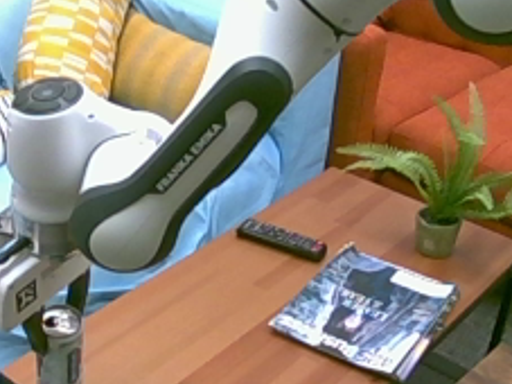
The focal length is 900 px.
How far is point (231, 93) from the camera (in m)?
0.744
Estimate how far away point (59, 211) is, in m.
0.911
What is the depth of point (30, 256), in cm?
95.2
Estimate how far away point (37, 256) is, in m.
0.953
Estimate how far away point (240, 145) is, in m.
0.772
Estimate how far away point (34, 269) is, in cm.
95.2
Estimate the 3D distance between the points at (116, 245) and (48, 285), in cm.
19.8
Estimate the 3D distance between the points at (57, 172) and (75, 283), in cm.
21.6
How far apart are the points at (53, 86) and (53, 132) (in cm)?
5.3
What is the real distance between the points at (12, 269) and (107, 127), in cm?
18.5
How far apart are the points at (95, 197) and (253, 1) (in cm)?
22.0
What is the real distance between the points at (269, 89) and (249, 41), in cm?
4.2
